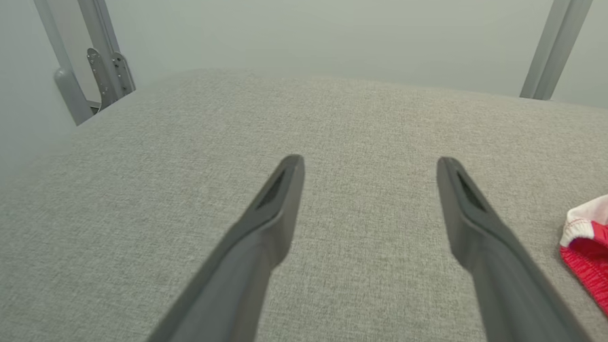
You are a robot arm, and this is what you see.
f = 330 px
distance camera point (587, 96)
621 millimetres

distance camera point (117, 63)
897 millimetres

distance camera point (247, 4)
719 millimetres

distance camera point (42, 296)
213 millimetres

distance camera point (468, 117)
342 millimetres

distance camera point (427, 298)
190 millimetres

